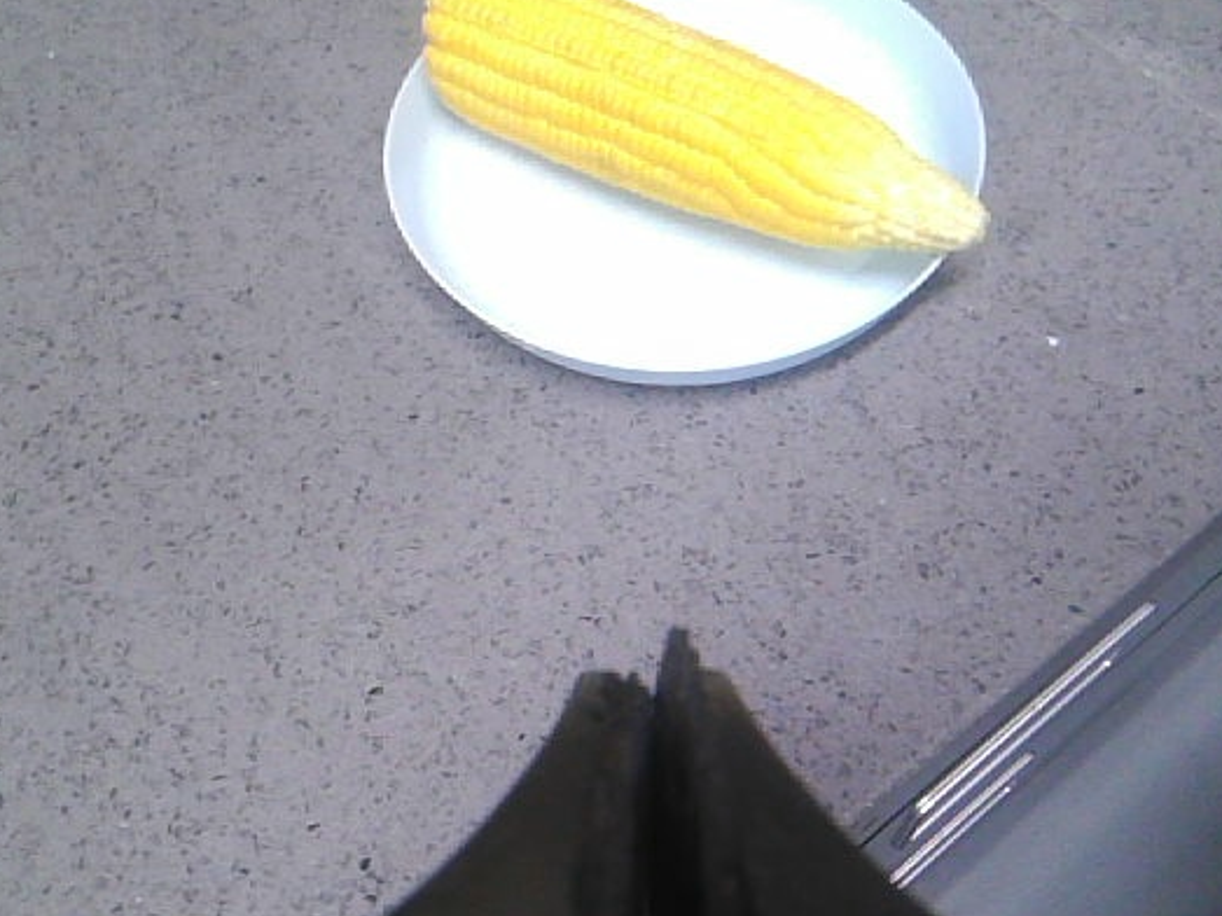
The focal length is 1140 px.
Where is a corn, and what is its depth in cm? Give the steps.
Pixel: (566, 71)
Opposite edges: (668, 203), (735, 47)
Span in pixels = √((735 − 668)² + (203 − 47)²) = 170 px
True span ≈ 4.7 cm
Depth = focal length × true span ÷ span in pixels = 1140 × 4.7 ÷ 170 = 31.5 cm
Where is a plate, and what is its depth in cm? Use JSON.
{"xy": [618, 286], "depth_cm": 34.6}
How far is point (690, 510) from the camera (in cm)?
31.1
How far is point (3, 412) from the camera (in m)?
0.336
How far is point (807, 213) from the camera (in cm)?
31.9
